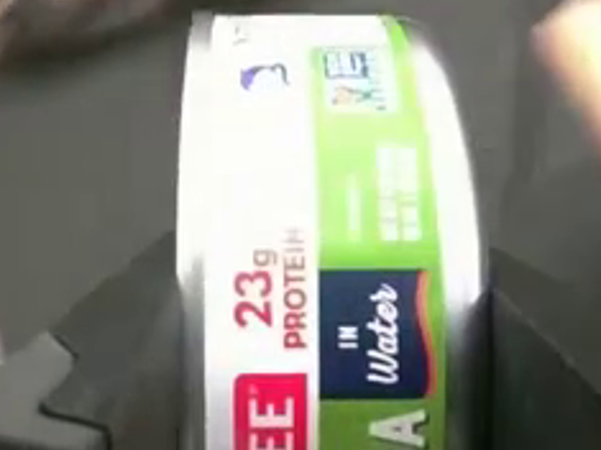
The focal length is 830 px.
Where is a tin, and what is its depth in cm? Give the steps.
Pixel: (331, 223)
Endpoints: (185, 296), (482, 296)
Span in the image = 482 - 185 = 297 px
Actual span ≈ 3.1 cm
Distance = focal length · actual span / span in the image = 830 · 3.1 / 297 = 8.7 cm
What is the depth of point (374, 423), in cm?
8.4
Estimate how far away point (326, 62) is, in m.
0.101
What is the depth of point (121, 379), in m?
0.066
